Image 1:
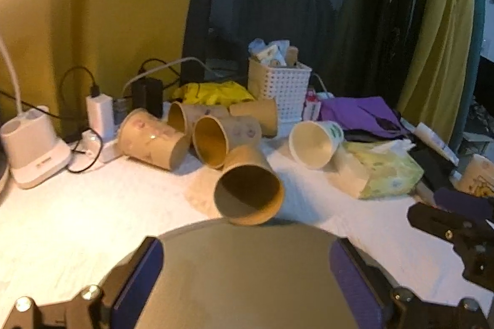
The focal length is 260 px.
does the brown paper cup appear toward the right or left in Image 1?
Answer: left
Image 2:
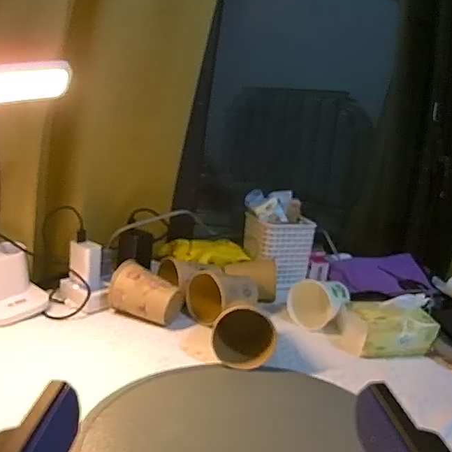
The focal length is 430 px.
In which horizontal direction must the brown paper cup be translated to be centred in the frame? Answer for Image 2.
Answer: right
